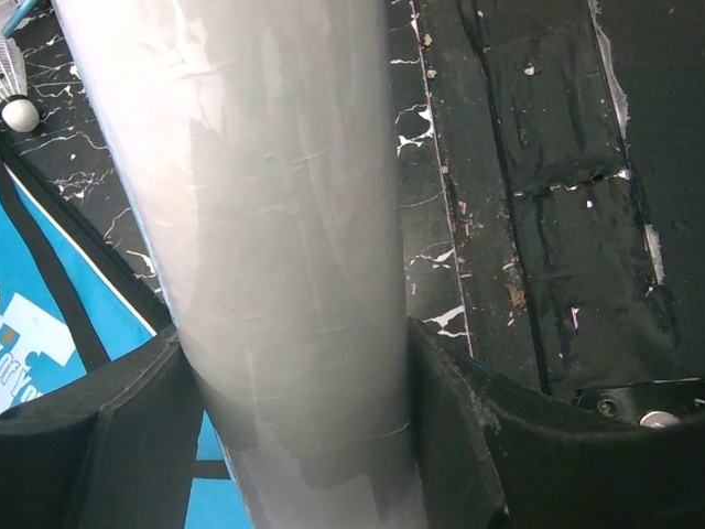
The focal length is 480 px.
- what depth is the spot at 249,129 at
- 0.076 m.
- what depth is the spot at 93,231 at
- 0.359 m.
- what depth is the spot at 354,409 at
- 0.105 m.
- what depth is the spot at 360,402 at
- 0.105 m.
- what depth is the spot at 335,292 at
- 0.093 m.
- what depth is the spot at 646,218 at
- 0.266 m.
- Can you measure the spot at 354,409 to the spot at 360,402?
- 0.002 m.
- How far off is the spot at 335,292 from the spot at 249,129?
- 0.034 m.
